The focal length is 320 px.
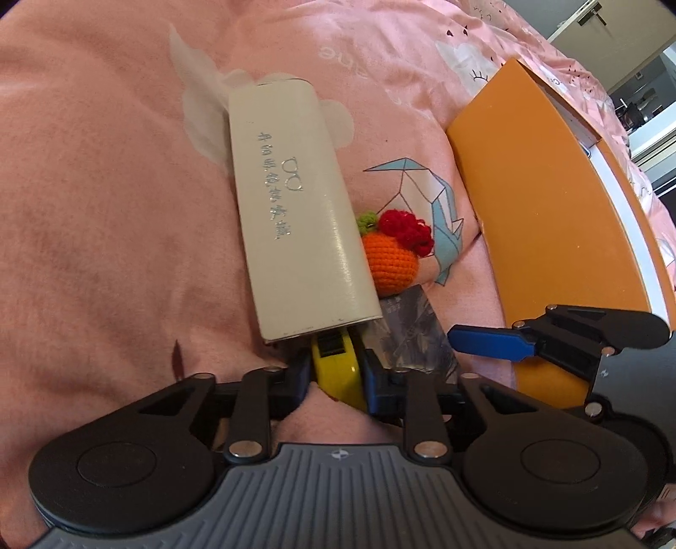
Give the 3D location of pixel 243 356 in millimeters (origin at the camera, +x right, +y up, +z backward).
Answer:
(-42, -32, -131)

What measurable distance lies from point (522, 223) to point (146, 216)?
0.776ft

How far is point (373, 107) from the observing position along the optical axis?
0.22 meters

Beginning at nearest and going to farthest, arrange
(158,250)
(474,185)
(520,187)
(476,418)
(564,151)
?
(476,418) < (158,250) < (564,151) < (520,187) < (474,185)

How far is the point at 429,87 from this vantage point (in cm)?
26.6

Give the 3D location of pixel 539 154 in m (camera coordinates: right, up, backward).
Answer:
(0.148, 0.095, -0.186)

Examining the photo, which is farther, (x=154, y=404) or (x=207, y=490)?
(x=154, y=404)

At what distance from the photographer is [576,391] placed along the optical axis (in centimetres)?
13.7

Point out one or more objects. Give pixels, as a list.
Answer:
- pink bedsheet [106,190]

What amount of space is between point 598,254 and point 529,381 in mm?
93

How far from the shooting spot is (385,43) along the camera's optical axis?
25.4 centimetres

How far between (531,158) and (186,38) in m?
0.26

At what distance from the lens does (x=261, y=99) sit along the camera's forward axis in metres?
0.17

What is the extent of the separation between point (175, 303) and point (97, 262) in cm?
4.0

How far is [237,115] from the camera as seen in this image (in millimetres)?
161

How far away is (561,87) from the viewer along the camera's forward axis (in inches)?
22.96

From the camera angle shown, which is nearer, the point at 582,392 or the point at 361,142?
the point at 582,392

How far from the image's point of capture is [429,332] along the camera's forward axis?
18.9cm
